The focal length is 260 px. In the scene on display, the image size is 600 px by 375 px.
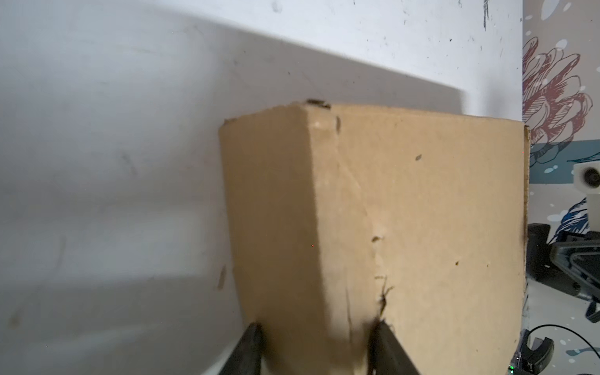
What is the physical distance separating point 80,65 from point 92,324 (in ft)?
0.215

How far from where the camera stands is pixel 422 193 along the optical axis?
0.349 ft

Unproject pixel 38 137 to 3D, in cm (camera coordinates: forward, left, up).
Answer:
(6.8, 6.3, 1.1)

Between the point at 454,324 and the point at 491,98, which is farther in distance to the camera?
the point at 491,98

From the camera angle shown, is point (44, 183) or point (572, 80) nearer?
point (44, 183)

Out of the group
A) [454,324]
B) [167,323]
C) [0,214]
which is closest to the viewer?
[0,214]

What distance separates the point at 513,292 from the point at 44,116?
0.301 metres

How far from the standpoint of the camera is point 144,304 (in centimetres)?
8.6

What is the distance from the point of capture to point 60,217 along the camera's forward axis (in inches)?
2.83

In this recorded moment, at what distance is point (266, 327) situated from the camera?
9.3 centimetres

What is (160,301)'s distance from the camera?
0.293 feet

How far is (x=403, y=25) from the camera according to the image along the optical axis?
0.184 meters

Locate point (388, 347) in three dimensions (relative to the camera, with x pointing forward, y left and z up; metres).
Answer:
(0.078, -0.026, -0.045)

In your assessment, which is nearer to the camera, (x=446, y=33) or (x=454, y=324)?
(x=454, y=324)

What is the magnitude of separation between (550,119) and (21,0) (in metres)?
0.791

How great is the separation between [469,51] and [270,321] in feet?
1.110

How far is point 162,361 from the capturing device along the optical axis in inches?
3.56

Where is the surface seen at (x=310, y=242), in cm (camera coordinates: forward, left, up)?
(7.3, -0.3, -1.4)

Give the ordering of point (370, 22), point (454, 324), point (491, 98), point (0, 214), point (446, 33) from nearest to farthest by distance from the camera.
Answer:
point (0, 214), point (454, 324), point (370, 22), point (446, 33), point (491, 98)

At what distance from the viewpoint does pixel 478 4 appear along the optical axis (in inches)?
12.17

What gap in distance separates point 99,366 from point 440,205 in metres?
0.133

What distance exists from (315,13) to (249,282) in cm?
11.7

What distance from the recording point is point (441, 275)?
0.401 feet
